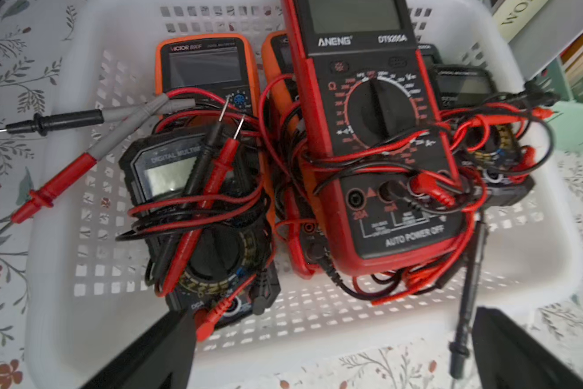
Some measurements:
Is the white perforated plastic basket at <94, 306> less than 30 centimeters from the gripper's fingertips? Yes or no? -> yes
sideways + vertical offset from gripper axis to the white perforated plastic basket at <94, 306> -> 14.0 centimeters left, 6.8 centimeters down
